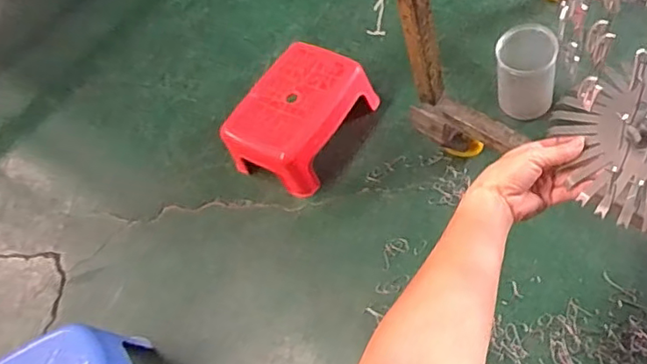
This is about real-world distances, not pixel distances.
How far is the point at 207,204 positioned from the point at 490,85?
1.782 ft

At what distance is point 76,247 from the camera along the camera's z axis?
1.100 m

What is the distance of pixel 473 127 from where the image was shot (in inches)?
32.91

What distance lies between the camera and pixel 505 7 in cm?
116.7

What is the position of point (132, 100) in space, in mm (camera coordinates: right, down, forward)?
(-343, -155, 1247)

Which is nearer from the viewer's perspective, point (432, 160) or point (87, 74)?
point (432, 160)

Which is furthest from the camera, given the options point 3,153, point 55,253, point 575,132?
point 3,153

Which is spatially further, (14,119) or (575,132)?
(14,119)

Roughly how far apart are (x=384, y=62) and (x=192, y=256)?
19.64 inches

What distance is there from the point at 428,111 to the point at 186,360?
0.519 metres

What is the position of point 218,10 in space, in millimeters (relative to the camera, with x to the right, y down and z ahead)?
(-203, -364, 1342)

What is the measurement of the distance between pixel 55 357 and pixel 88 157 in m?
0.448

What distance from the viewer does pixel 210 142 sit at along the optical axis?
44.37 inches

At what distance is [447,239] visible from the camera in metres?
0.475

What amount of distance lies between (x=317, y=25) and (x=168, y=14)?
326 mm

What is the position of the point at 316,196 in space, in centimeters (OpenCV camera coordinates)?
(-0.2, 2.4, 102.2)

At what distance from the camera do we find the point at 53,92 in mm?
1303

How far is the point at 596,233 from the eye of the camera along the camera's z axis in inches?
33.67

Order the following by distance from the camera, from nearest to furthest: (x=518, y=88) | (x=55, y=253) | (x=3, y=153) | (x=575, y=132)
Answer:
(x=575, y=132)
(x=518, y=88)
(x=55, y=253)
(x=3, y=153)

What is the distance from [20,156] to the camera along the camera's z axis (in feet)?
4.078

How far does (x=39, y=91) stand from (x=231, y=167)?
0.447 meters

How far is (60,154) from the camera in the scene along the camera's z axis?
1.233 meters
